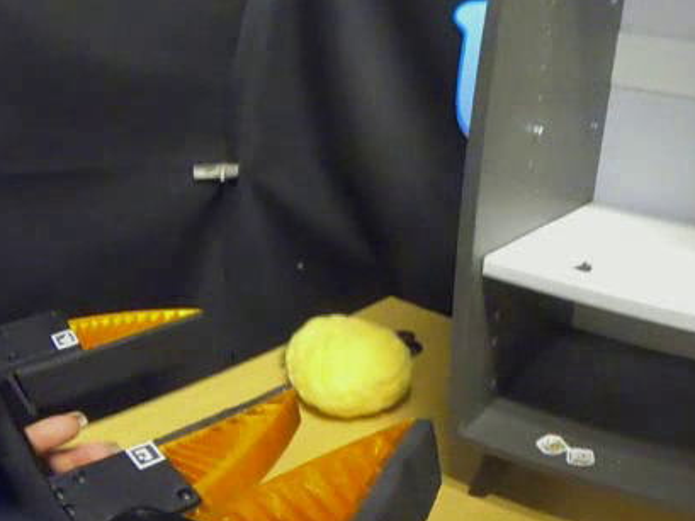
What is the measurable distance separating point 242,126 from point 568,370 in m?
0.85

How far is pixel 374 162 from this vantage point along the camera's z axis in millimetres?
953

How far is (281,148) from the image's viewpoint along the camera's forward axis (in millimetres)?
1074

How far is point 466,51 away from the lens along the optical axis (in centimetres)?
80.8

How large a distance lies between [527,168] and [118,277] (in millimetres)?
847

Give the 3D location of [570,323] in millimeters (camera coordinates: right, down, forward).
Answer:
(276, 96, 646)

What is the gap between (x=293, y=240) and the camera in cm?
111.0

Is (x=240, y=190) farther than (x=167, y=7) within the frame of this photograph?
Yes

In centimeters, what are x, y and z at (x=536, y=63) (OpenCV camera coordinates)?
(15.1, -18.9, 41.0)

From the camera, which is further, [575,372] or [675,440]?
[575,372]

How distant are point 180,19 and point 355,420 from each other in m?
0.84

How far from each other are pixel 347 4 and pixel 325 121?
255 millimetres

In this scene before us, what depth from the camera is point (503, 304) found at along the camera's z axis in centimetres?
47.9

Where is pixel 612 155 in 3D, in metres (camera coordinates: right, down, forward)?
(0.303, -0.138, 0.563)

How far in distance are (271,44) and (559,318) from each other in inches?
32.66

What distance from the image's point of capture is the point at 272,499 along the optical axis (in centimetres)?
11.7

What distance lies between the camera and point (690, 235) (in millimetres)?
470

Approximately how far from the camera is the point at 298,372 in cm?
70.2

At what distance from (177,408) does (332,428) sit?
0.22 meters

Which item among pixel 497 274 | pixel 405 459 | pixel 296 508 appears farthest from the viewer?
pixel 497 274

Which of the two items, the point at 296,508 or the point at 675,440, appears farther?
the point at 675,440

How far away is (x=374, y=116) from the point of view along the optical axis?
3.062ft

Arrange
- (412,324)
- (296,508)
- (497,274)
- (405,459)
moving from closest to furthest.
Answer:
(296,508), (405,459), (497,274), (412,324)
